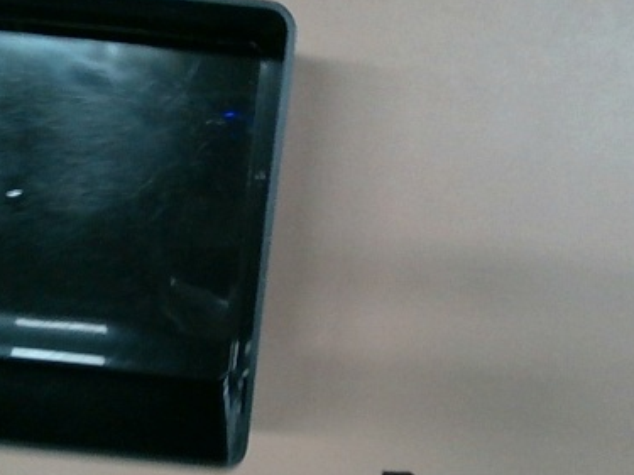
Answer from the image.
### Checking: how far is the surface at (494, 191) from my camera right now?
Around 43.6 cm

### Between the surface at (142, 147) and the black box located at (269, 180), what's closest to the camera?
The black box located at (269, 180)

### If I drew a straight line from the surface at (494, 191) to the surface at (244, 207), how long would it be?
Around 16.1 cm

